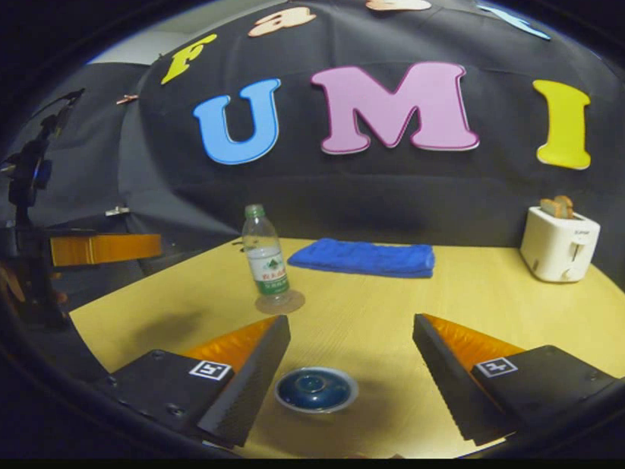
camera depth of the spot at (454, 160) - 49 centimeters
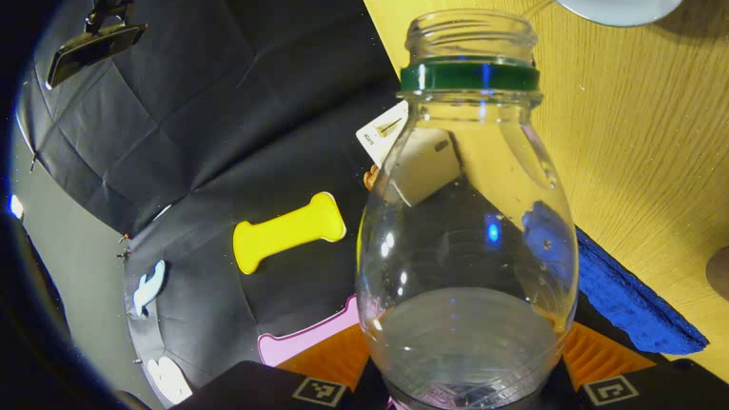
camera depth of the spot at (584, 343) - 8 centimeters
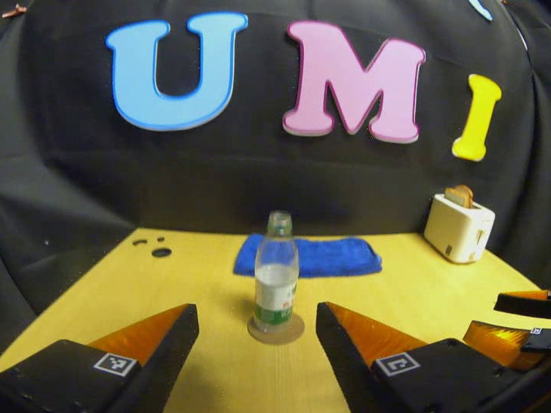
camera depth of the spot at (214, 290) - 47 centimeters
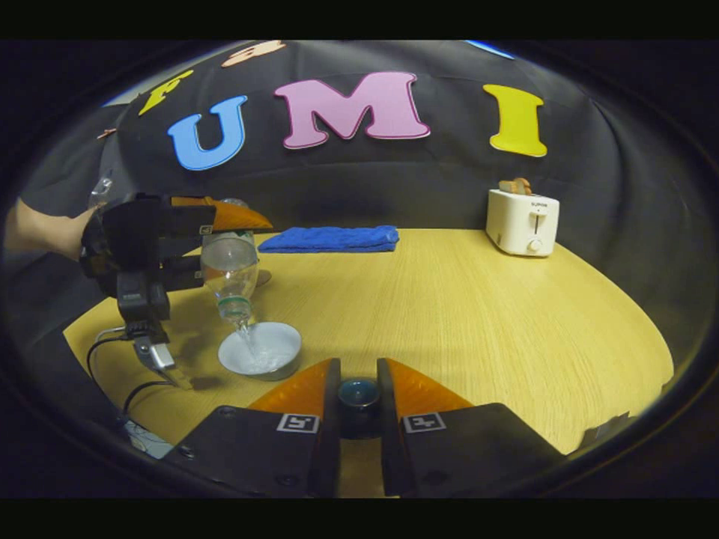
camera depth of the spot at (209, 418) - 6 centimeters
